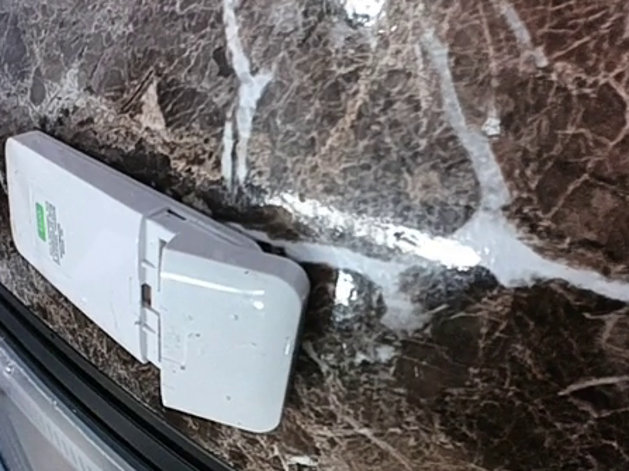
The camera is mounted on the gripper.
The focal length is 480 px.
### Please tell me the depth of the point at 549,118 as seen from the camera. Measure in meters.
0.077

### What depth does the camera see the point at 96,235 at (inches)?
5.5

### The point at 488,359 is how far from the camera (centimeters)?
9.6

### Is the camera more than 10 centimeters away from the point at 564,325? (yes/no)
no

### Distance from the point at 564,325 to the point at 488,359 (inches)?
0.7

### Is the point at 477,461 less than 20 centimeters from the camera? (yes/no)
yes

